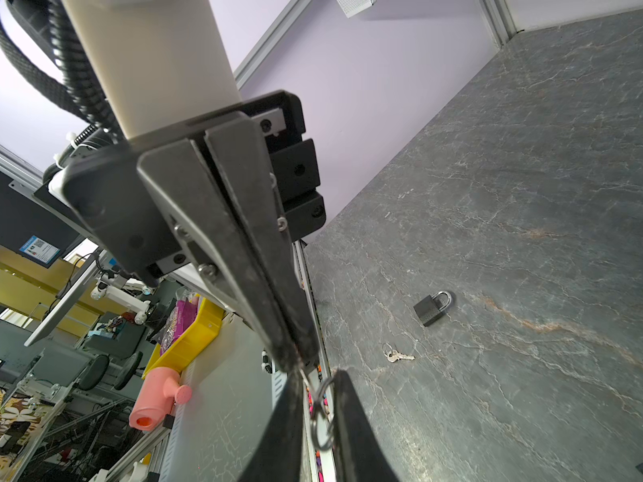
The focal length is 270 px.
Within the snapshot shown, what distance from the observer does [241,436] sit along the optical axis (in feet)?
1.663

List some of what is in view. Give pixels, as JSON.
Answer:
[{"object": "ring", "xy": [388, 350]}]

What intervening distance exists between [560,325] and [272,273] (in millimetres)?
325

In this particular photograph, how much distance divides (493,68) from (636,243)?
1.671ft

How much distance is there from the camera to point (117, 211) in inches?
4.00

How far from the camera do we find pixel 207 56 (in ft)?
0.339

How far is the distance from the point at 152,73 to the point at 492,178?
18.70 inches

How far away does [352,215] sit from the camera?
67.7 cm

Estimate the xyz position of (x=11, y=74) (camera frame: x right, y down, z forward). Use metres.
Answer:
(-0.643, -0.322, 0.538)

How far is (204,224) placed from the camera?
8.1 cm

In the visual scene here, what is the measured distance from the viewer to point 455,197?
0.467 metres

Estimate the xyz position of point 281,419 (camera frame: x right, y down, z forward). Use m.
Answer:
(-0.011, 0.044, 0.072)

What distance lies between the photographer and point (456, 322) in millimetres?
347

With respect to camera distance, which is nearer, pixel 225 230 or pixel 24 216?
pixel 225 230

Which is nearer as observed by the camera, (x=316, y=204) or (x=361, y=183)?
(x=316, y=204)

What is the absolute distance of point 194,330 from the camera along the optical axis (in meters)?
0.803

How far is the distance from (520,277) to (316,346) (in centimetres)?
34.2

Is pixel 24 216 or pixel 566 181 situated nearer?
pixel 566 181
